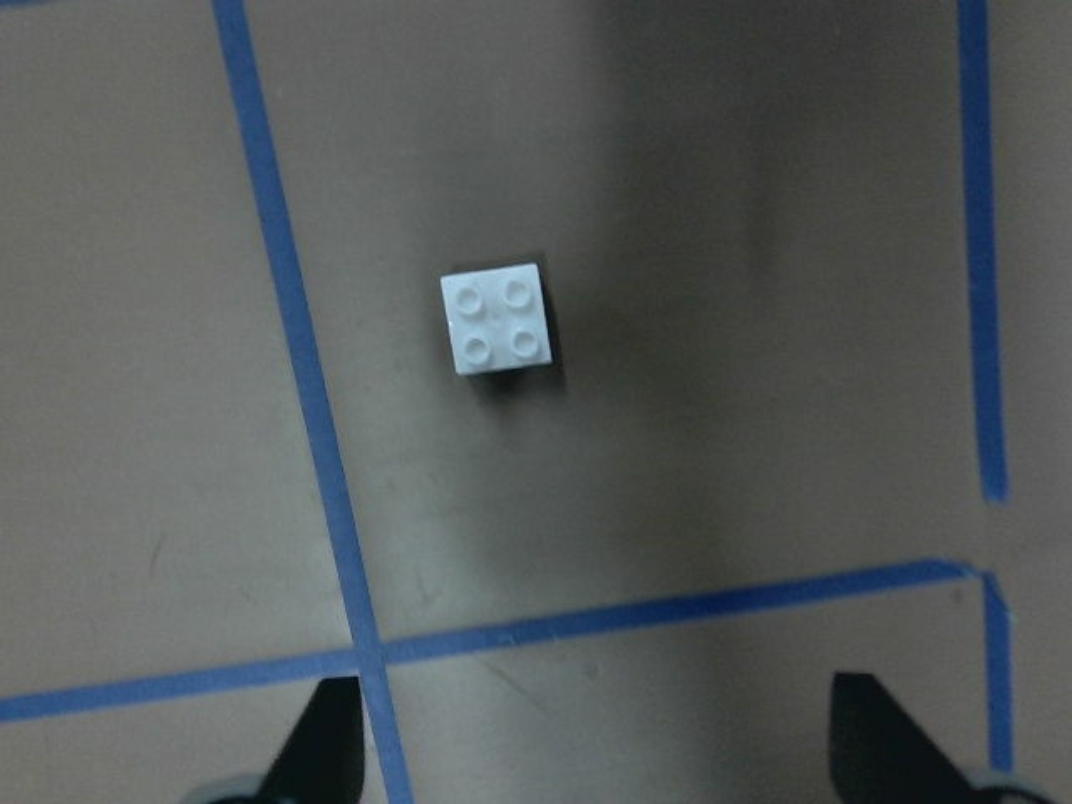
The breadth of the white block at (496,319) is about 3 centimetres.
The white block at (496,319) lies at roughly 26 centimetres from the camera.
